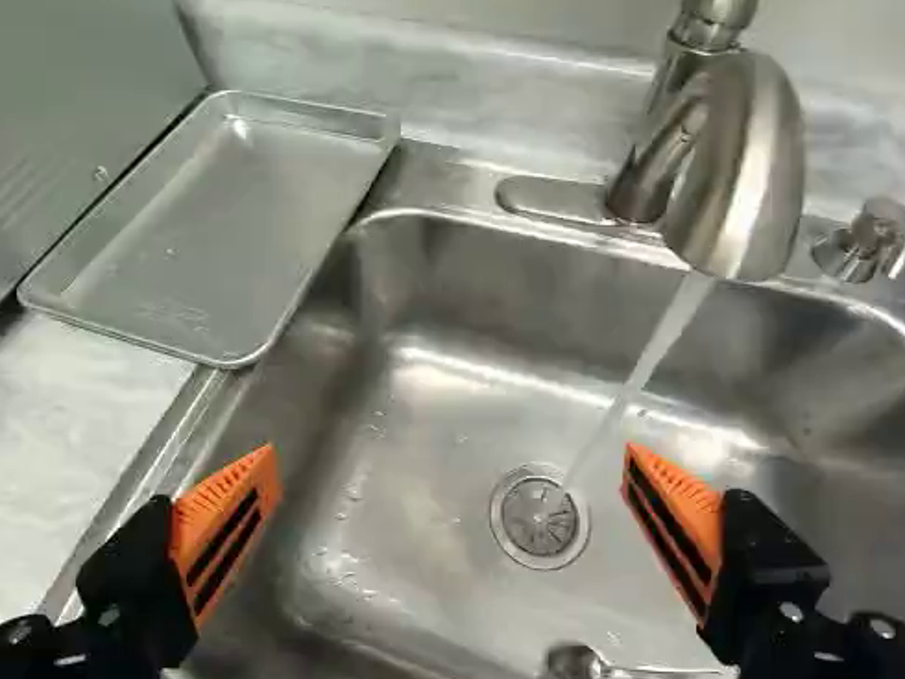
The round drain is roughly 101mm across.
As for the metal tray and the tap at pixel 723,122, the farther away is the metal tray.
